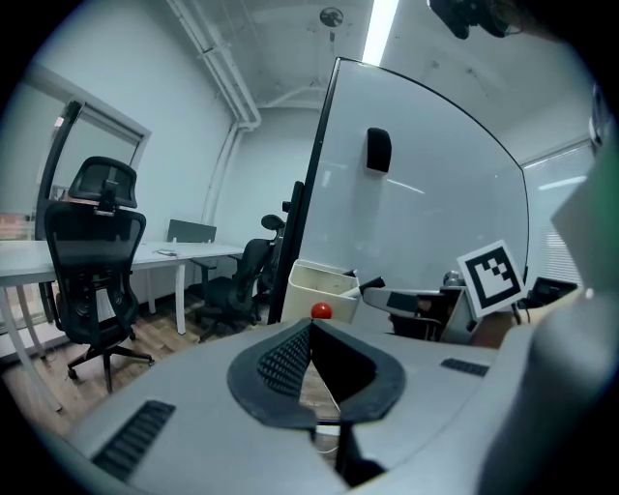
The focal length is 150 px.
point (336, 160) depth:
30cm.
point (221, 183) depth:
194cm.
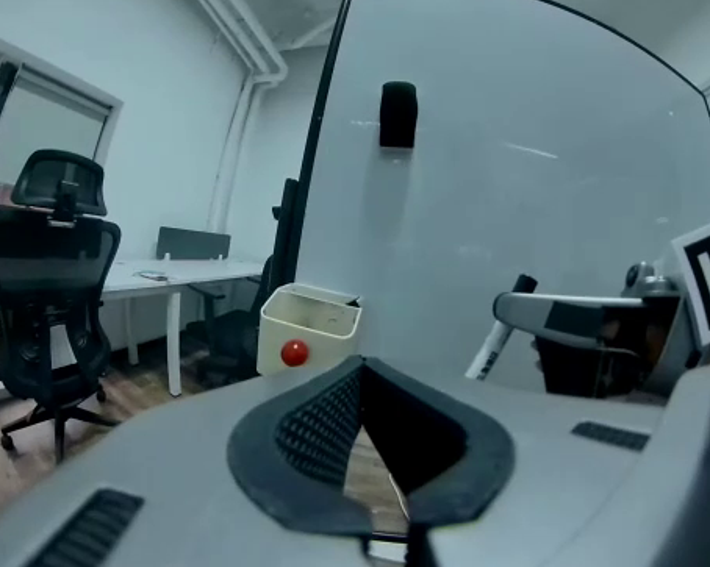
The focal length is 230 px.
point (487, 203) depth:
31cm.
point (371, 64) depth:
30cm.
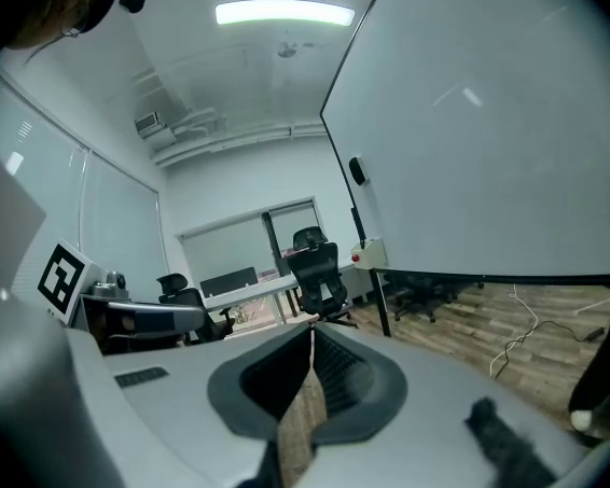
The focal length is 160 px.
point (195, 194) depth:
219cm.
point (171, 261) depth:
187cm.
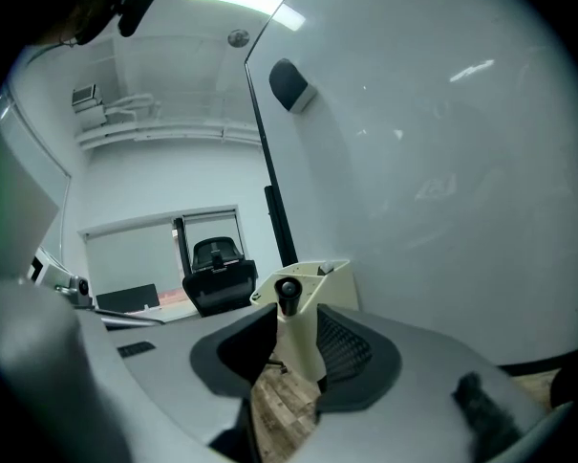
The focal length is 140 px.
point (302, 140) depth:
20cm.
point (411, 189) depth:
10cm.
